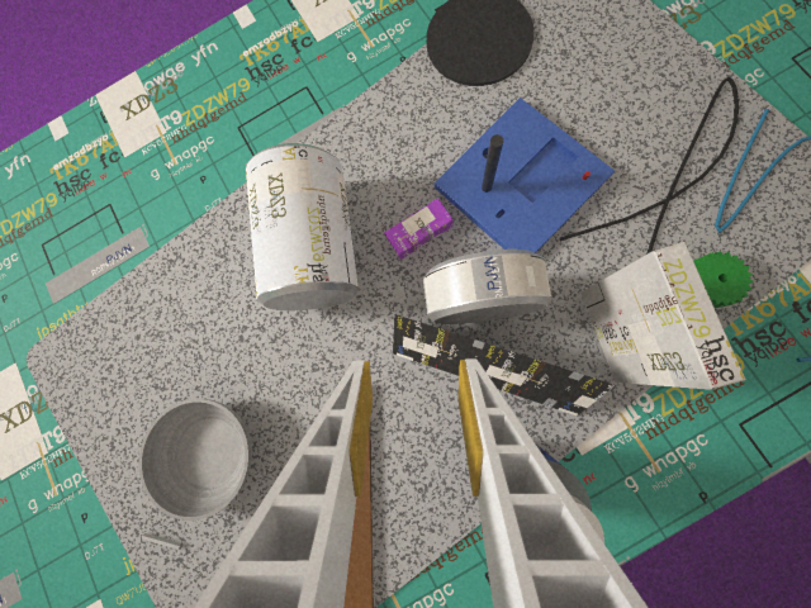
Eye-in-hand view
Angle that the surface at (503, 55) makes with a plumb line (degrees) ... 90
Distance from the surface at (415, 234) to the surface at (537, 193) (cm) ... 10.8
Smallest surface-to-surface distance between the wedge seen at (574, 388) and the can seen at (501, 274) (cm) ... 0.4
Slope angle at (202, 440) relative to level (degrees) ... 0
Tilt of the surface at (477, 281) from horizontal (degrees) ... 13
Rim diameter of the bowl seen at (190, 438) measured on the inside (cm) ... 8.3
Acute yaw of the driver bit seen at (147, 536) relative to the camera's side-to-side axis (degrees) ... 11
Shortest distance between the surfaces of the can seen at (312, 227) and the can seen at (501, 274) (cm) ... 5.0
